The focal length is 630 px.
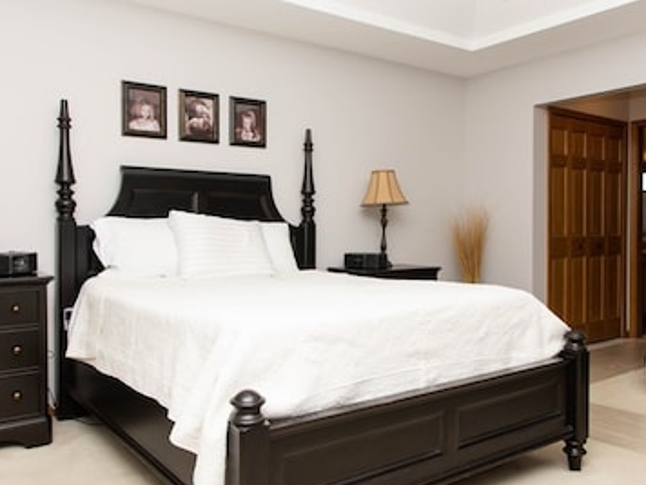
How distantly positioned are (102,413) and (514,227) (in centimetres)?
379

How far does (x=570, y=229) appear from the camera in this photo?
19.0 ft

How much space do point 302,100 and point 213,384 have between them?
3.32m

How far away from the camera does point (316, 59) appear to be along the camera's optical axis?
5.02 meters

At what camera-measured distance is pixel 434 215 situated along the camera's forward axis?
5818 mm

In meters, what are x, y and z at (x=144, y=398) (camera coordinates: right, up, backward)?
(-0.73, -0.64, -2.64)

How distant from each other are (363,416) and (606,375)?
3309mm

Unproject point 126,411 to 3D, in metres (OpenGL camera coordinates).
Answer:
(-0.88, -0.76, -2.90)

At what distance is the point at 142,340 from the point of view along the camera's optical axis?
2619 mm

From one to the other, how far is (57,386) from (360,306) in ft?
7.72

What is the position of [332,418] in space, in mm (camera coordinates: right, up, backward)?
(35, -574, -2056)

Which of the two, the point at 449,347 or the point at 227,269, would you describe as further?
the point at 227,269

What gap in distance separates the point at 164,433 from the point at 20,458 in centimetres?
116

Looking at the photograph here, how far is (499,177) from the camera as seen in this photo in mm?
5719

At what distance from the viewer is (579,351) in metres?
2.84

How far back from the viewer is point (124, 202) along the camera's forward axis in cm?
405

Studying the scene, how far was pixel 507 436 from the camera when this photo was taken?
8.60 ft

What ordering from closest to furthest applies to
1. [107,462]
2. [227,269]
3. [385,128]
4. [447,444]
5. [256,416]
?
1. [256,416]
2. [447,444]
3. [107,462]
4. [227,269]
5. [385,128]

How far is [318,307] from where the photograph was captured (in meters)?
2.37

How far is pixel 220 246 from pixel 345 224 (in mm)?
1605

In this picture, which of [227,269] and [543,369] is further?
[227,269]

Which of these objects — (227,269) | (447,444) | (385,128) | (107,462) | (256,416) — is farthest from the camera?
(385,128)

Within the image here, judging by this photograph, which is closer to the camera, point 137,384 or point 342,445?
point 342,445
